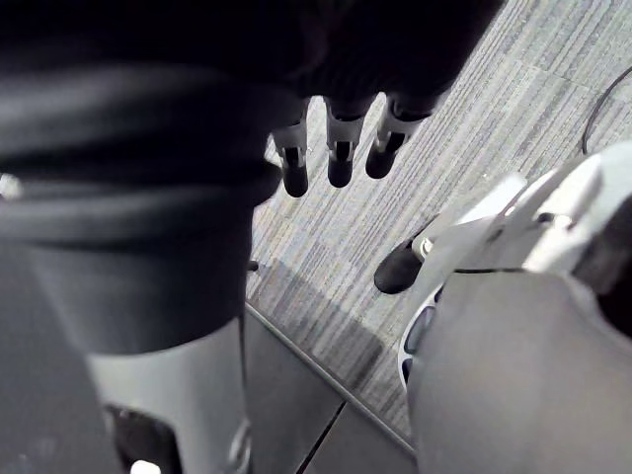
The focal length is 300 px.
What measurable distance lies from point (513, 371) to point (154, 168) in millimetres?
109

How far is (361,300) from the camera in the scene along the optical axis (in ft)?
2.035

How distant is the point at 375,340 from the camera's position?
60.7 centimetres

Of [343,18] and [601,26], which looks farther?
[601,26]

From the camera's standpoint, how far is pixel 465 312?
0.398 feet

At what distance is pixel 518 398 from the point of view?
8.6 cm

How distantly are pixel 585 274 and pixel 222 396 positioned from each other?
112 mm

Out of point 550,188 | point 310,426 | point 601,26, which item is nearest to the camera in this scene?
point 550,188

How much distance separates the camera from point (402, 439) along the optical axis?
0.360 m

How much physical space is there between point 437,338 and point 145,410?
0.370 ft

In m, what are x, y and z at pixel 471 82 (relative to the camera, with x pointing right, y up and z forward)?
(0.294, 0.299, 0.541)

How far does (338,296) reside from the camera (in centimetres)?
64.1

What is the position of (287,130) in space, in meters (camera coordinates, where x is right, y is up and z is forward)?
(-0.009, 0.050, 0.128)

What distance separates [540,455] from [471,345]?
38mm

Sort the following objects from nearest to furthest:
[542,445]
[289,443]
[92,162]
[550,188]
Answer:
1. [92,162]
2. [542,445]
3. [550,188]
4. [289,443]

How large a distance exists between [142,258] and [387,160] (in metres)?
0.150

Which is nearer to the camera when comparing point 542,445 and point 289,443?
point 542,445

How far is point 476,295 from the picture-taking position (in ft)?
0.402

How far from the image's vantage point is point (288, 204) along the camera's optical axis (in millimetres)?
689

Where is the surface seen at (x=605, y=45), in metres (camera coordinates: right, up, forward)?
(0.475, 0.323, 0.462)

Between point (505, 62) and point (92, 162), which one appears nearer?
point (92, 162)

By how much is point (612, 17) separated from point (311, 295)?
70.9 centimetres

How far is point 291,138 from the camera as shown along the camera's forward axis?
5.40 inches
